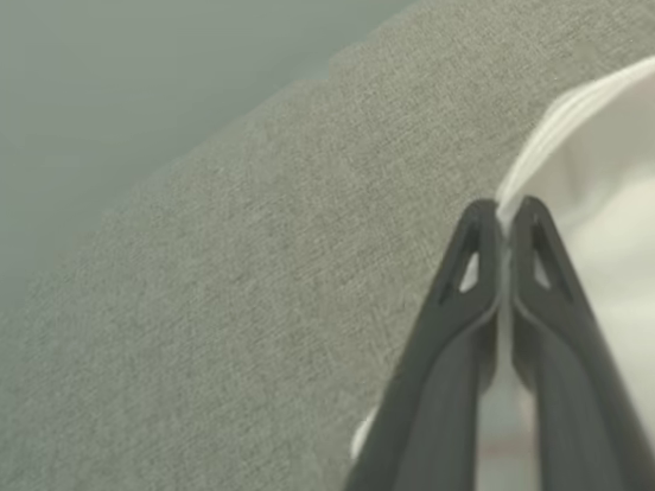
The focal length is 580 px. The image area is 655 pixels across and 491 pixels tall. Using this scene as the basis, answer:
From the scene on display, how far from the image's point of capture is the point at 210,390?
200mm

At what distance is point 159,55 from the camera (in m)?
0.540

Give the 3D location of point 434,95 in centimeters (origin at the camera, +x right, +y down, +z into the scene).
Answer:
(3.8, -5.5, 20.7)

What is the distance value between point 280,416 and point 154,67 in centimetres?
44.5

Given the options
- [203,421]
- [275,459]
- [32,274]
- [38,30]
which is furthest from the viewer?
[38,30]

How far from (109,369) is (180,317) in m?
0.033

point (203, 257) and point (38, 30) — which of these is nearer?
point (203, 257)

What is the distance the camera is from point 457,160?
18.3 cm

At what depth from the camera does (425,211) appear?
0.181 metres

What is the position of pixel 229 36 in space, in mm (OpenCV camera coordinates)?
(-86, -187, 537)

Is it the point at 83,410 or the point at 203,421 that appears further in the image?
the point at 83,410

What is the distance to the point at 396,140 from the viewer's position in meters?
0.205

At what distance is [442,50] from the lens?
0.220 metres

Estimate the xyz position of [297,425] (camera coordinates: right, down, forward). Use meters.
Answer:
(-0.007, 0.050, 0.174)

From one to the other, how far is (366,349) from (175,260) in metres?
0.106

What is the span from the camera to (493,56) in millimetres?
199

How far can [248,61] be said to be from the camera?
0.557 meters

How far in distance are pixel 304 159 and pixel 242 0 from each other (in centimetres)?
33.6

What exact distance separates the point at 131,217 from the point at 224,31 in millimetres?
300

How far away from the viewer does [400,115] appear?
8.37 inches

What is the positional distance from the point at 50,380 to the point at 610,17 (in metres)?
0.247

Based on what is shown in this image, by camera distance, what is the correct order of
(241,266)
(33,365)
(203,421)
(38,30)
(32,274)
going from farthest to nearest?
(38,30) > (32,274) > (33,365) > (241,266) > (203,421)

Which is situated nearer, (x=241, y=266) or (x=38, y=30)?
(x=241, y=266)
